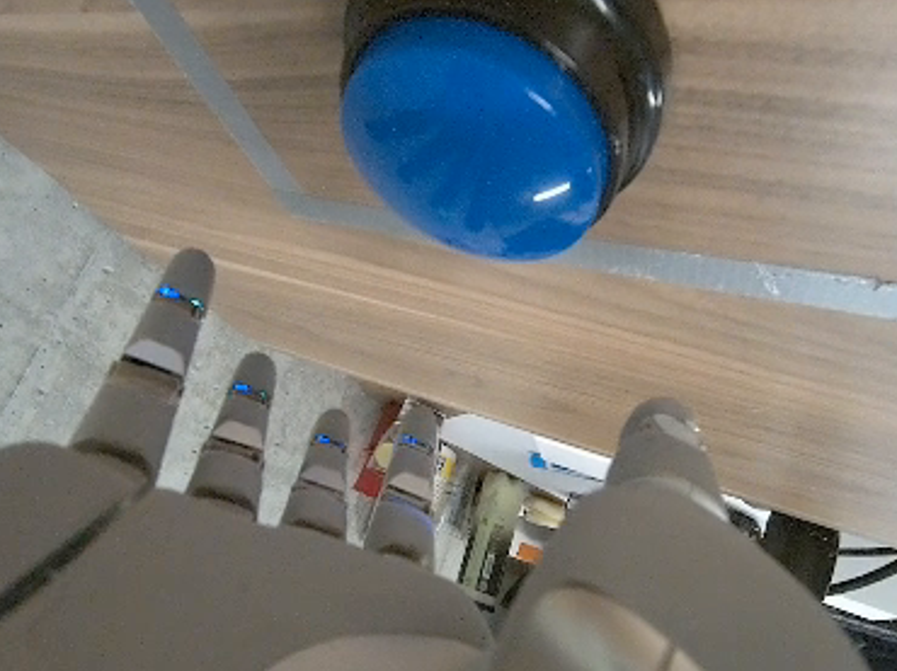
A grasp on the round blue button at column 471, row 132 requires a jaw opening of about 2.6 inches.
